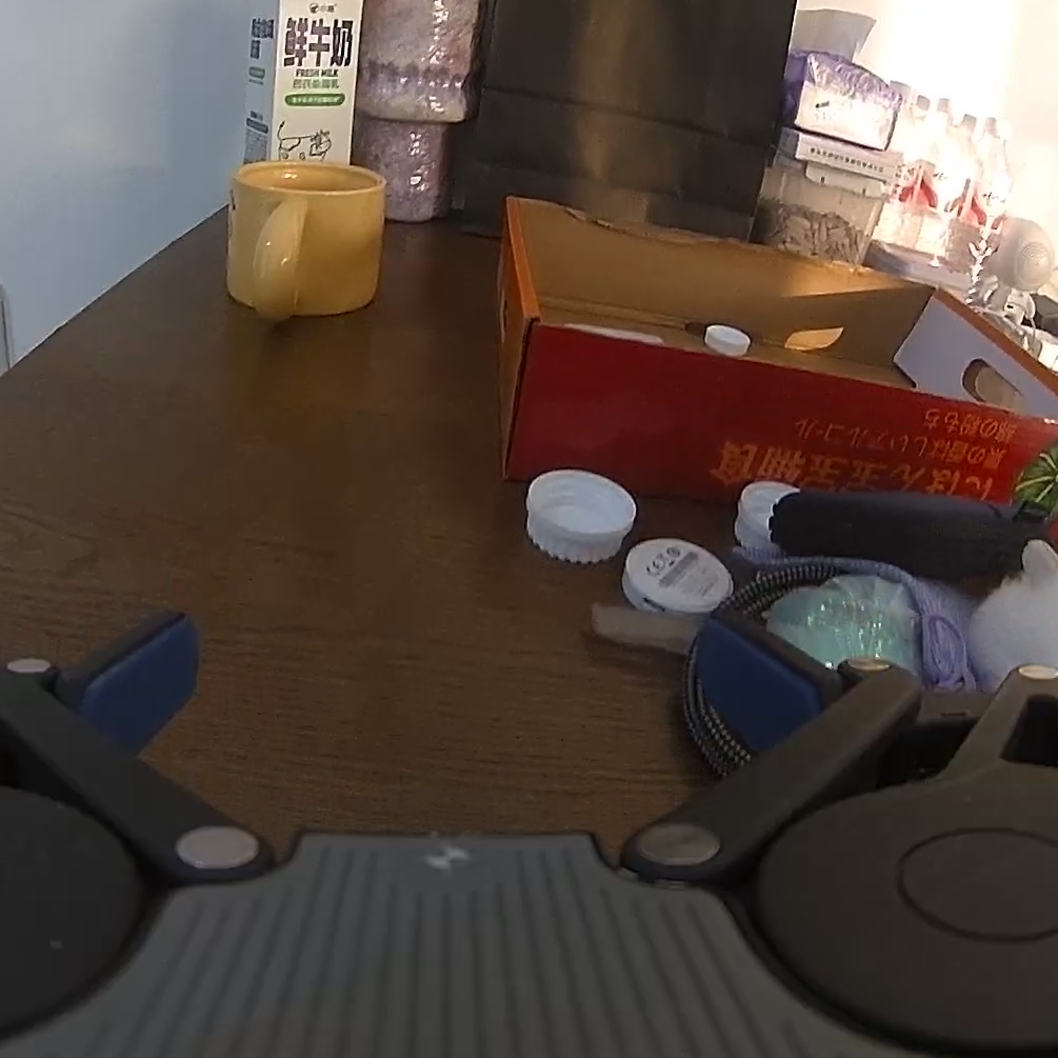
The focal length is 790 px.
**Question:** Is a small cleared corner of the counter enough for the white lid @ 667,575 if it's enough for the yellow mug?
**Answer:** yes

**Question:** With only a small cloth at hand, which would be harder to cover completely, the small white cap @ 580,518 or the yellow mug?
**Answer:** the yellow mug

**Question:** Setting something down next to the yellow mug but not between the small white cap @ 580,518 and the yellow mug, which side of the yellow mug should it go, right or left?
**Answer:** left

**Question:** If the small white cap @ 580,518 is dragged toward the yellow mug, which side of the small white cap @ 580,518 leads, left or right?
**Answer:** left

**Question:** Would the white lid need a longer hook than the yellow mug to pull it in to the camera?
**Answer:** no

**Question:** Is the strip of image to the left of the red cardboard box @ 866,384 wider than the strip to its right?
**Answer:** yes

